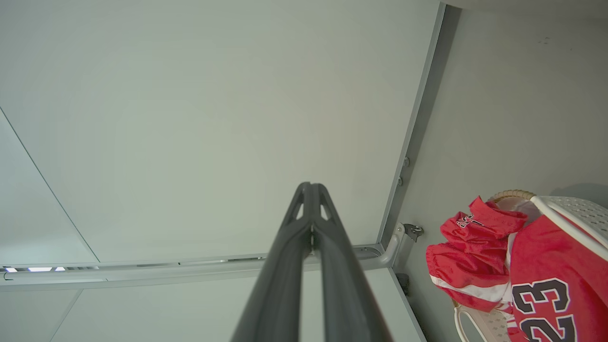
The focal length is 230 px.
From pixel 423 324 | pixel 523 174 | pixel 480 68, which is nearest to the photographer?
pixel 523 174

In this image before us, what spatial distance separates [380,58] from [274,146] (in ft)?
1.301

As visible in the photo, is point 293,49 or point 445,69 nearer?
point 293,49

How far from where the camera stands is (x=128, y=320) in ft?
2.326

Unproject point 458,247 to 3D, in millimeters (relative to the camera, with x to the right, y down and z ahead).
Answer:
(284, 144, 423)

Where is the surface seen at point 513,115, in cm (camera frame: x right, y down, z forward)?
(44.6, -11.5, 48.1)

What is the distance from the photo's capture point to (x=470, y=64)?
587 mm

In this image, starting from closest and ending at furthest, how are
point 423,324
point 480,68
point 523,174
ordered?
point 523,174 → point 480,68 → point 423,324

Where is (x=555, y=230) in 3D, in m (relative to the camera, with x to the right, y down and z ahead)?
(0.354, 0.085, 0.311)

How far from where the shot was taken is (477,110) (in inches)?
22.64

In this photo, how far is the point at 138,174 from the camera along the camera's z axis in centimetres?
74.2

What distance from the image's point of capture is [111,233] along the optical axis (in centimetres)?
85.7

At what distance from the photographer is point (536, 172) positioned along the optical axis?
43.8 centimetres

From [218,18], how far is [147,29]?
0.175m

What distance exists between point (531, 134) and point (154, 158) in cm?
95.4

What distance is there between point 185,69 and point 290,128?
0.324m

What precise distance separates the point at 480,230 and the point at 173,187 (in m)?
0.838

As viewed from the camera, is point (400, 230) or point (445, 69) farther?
point (400, 230)

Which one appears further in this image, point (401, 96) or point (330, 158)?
point (330, 158)

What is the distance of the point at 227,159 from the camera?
75.2cm

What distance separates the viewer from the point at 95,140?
0.667 meters

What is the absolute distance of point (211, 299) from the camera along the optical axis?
78.5 centimetres

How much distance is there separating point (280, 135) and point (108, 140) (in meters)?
0.508
